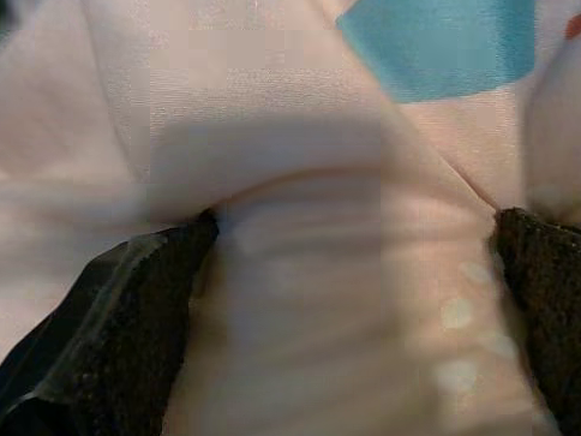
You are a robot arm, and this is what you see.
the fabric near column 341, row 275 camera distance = 95 mm
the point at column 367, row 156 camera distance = 89 mm
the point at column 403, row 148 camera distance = 89 mm
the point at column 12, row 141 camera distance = 104 mm
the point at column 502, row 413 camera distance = 82 mm
